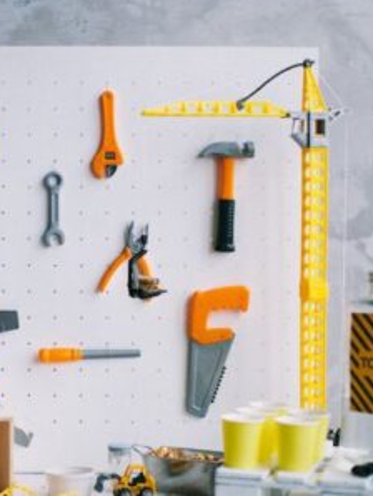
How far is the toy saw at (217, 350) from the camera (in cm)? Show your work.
Edge pixels: (235, 285), (188, 415)
Physical span parallel to the image plane ≈ 27.8 cm
Span in the image = sqrt((235 - 188)^2 + (415 - 285)^2) = 138 px
Focal length ≈ 1170 px
Depth = focal length * physical span / span in the image = 1170 * 27.8 / 138 = 235.7 cm
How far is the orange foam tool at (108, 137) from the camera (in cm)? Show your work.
Edge pixels: (112, 90), (101, 179)
Physical span parallel to the image plane ≈ 17.9 cm
Span in the image = sqrt((112 - 101)^2 + (179 - 90)^2) = 90 px
Depth = focal length * physical span / span in the image = 1170 * 17.9 / 90 = 232.7 cm
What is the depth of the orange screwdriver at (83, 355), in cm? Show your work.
Edge pixels: (36, 355), (140, 355)
Physical span parallel to the image plane ≈ 20.9 cm
Span in the image = 140 - 36 = 104 px
Depth = focal length * physical span / span in the image = 1170 * 20.9 / 104 = 235.1 cm
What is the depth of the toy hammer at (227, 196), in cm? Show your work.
Edge pixels: (226, 141), (226, 252)
Physical span parallel to the image plane ≈ 22.4 cm
Span in the image = 252 - 141 = 111 px
Depth = focal length * physical span / span in the image = 1170 * 22.4 / 111 = 236.1 cm
